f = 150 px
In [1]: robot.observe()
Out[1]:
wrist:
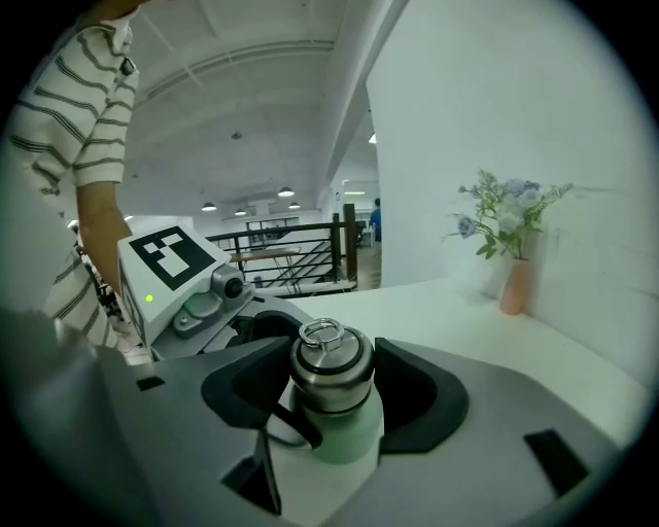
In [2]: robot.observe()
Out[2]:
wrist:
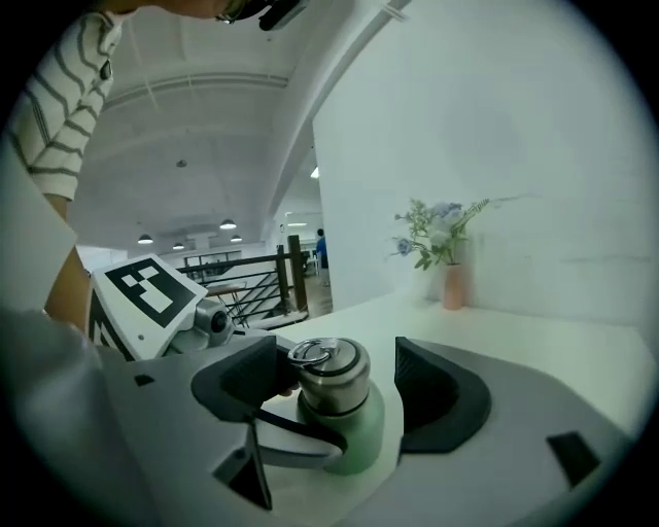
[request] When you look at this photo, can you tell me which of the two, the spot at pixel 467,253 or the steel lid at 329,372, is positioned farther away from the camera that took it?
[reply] The spot at pixel 467,253.
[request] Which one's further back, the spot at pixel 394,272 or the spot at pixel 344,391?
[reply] My answer is the spot at pixel 394,272.
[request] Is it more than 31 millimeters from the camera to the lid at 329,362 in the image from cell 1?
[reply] yep
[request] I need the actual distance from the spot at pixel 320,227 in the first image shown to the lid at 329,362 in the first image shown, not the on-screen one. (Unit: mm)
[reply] Looks like 2170 millimeters.
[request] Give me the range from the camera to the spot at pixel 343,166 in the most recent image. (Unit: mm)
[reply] It's 817 millimeters away.
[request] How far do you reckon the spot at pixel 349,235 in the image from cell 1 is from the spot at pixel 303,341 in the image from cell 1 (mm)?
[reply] My estimate is 2205 millimeters.
